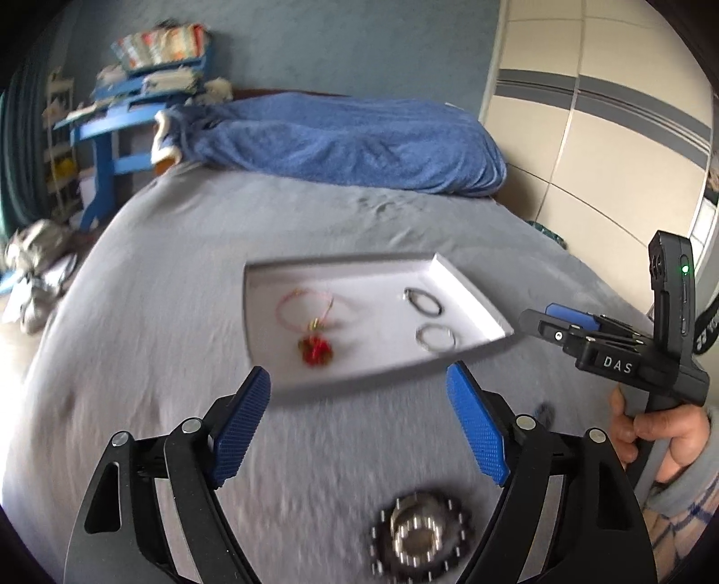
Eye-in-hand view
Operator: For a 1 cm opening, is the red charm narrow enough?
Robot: No.
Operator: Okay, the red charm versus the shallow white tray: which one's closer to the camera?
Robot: The red charm.
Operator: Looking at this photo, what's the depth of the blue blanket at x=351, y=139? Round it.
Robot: About 88 cm.
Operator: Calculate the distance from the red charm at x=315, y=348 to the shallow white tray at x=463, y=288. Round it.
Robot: About 23 cm.
